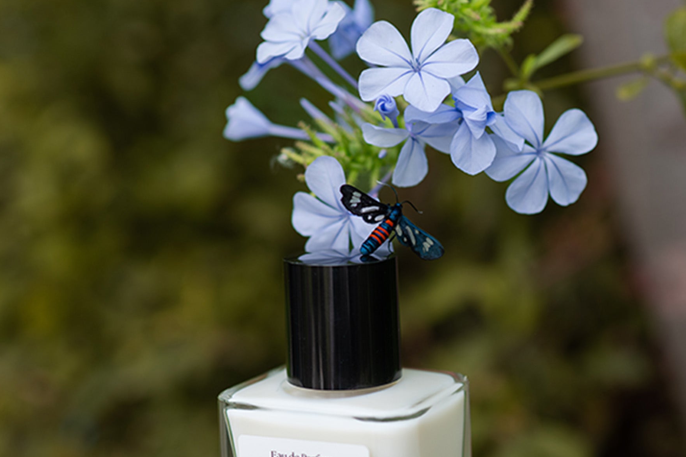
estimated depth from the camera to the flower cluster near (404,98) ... 23 cm
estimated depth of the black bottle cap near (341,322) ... 26 cm
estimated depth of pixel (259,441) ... 26 cm
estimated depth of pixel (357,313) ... 26 cm
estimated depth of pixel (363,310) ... 26 cm
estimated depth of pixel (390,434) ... 25 cm
